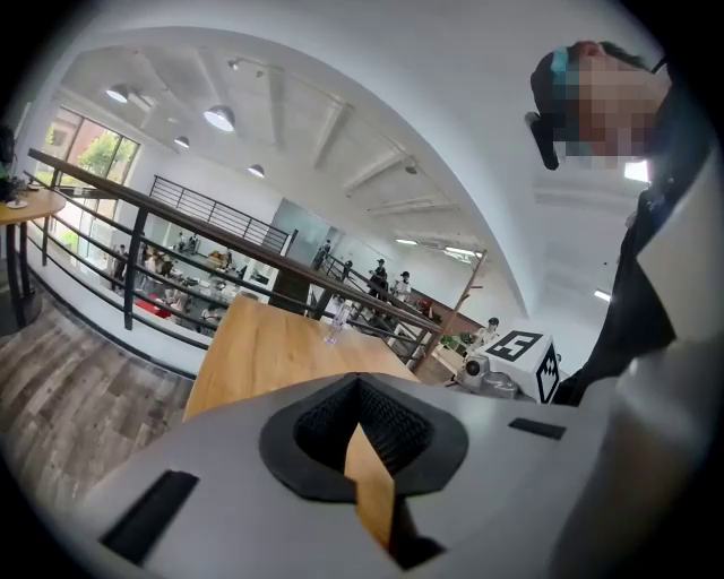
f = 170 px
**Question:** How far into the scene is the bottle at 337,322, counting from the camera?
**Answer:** Roughly 79.4 centimeters

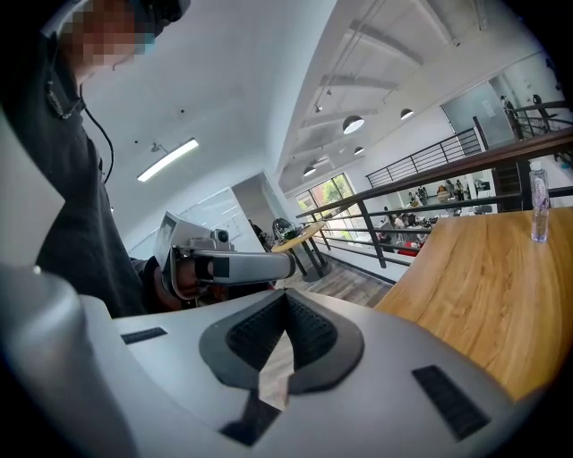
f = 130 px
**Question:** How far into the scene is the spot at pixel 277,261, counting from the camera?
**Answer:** Roughly 11.8 centimeters

